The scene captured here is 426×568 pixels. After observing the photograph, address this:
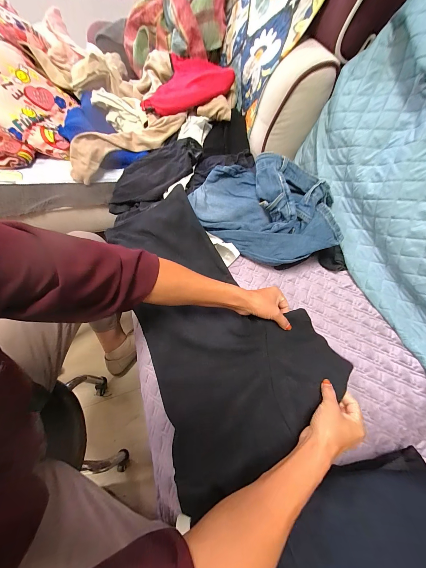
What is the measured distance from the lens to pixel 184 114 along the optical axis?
76.5 cm

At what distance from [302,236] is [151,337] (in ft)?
1.306

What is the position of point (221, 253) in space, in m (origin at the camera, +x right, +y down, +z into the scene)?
(0.023, -0.077, 0.562)

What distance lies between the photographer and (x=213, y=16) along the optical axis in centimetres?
89.5

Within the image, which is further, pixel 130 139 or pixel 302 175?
pixel 130 139

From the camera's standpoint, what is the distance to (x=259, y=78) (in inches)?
26.29

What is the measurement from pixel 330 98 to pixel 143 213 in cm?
58.1

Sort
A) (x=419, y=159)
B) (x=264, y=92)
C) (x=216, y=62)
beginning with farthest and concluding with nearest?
(x=216, y=62) > (x=264, y=92) > (x=419, y=159)

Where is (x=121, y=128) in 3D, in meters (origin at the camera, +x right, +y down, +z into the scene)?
(-0.329, -0.561, 0.790)

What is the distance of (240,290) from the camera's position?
0.406 metres

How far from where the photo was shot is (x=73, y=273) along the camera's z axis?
0.247 meters

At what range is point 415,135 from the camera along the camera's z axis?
0.448 metres

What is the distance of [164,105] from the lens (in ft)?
2.434

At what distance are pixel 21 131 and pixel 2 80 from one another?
6.26 inches

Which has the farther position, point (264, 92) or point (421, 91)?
point (264, 92)

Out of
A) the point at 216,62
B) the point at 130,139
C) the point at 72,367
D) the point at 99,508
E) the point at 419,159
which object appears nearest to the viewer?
the point at 99,508

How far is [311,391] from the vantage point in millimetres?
407

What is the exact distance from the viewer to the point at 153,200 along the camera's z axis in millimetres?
661

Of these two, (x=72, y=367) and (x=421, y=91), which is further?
(x=72, y=367)

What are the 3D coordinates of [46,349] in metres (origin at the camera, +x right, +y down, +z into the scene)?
(-0.348, 0.136, 0.459)

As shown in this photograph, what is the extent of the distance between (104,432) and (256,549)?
659 mm

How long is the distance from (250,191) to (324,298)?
32.1cm

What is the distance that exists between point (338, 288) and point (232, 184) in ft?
1.239
